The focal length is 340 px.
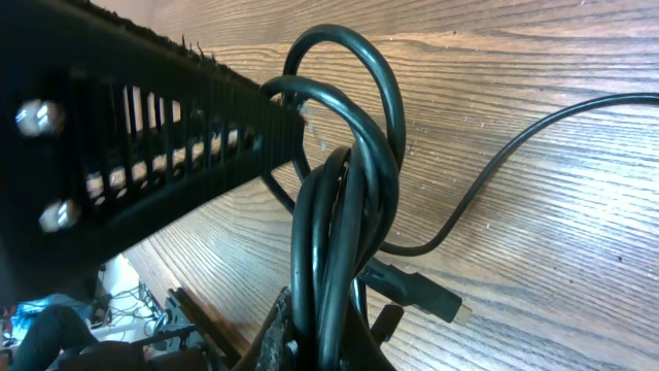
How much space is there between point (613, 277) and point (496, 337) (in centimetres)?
7.4

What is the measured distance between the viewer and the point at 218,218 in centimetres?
45.5

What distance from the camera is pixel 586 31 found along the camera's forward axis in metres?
0.20

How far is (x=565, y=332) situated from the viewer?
0.19 meters

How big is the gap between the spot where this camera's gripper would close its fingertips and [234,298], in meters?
0.35

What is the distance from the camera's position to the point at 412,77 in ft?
0.90

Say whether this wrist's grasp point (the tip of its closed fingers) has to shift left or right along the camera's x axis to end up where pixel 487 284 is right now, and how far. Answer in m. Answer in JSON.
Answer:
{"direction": "right", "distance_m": 0.106}

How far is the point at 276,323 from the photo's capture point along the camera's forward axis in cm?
7.0

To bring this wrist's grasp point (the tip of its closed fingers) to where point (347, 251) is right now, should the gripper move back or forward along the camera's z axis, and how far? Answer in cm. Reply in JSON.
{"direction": "back", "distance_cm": 2.1}

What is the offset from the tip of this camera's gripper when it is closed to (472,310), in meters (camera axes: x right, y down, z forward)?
(0.098, 0.050, 0.129)

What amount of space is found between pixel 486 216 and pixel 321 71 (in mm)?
217

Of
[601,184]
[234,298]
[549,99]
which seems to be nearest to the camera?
[601,184]

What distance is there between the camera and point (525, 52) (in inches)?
8.61

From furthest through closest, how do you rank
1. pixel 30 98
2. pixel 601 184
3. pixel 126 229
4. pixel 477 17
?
pixel 477 17 > pixel 601 184 > pixel 126 229 > pixel 30 98

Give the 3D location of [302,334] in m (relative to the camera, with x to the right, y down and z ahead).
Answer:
(-0.005, 0.030, 0.067)

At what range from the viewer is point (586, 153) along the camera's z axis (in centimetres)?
19.1

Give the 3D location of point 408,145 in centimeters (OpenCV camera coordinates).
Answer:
(6.6, -3.1, 26.9)

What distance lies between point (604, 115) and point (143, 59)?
0.751 ft

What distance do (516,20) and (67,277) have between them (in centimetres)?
27.3

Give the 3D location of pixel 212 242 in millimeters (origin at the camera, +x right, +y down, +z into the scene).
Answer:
(-157, 81, 459)

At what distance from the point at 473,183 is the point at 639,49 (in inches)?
4.43

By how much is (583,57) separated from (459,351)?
0.663 feet

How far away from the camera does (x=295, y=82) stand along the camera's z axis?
0.10 metres

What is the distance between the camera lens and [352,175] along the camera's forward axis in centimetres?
8.4

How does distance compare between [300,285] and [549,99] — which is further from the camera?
[549,99]

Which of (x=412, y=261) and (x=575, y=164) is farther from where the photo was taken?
(x=412, y=261)

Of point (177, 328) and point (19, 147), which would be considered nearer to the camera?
point (19, 147)
